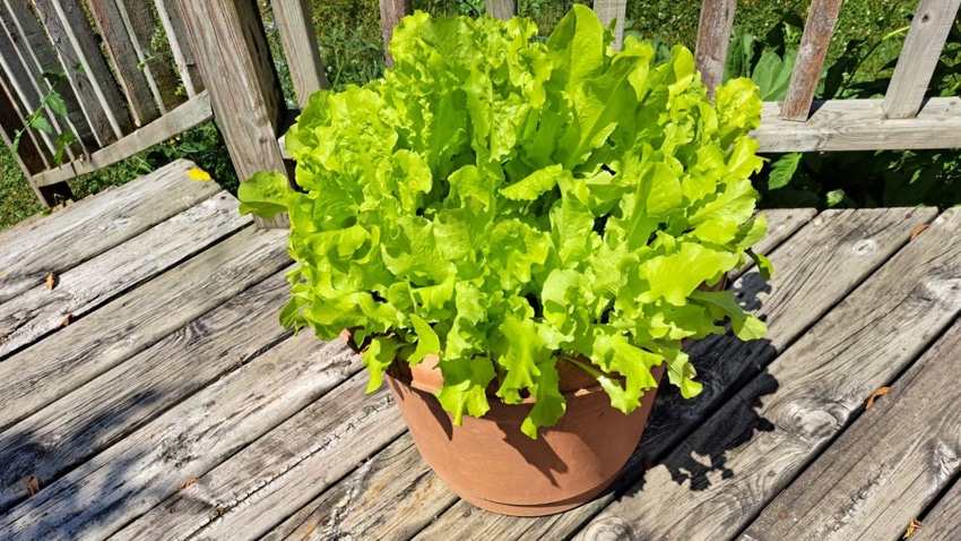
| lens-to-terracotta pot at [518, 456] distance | 125 centimetres |
